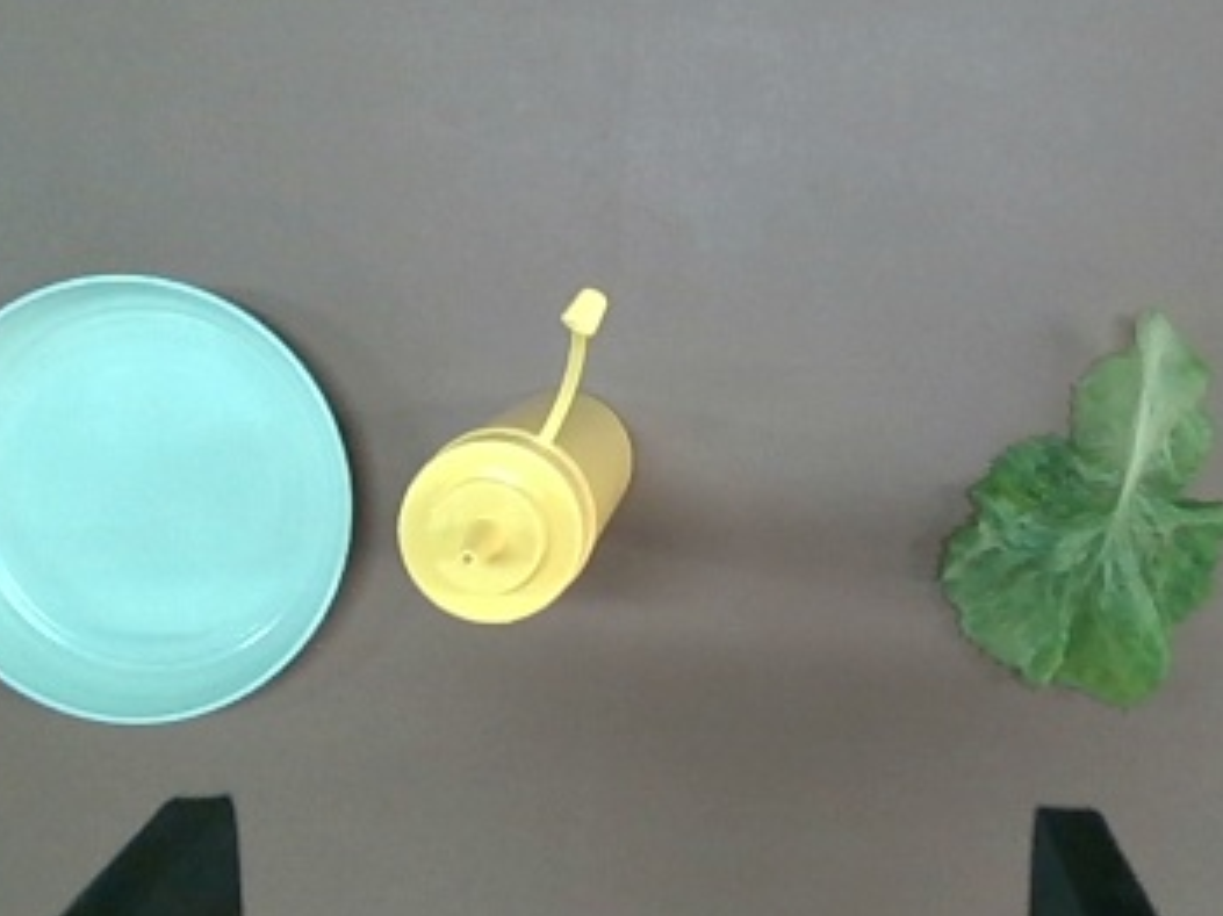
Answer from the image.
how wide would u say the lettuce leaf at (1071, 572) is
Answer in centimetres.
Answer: The lettuce leaf at (1071, 572): about 10.6 cm.
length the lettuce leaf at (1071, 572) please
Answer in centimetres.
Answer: I make the lettuce leaf at (1071, 572) about 16.2 cm.
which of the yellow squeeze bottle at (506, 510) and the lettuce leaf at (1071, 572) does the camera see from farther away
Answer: The lettuce leaf, I'd say.
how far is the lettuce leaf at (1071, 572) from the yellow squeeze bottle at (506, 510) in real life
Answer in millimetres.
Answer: Close to 273 mm.
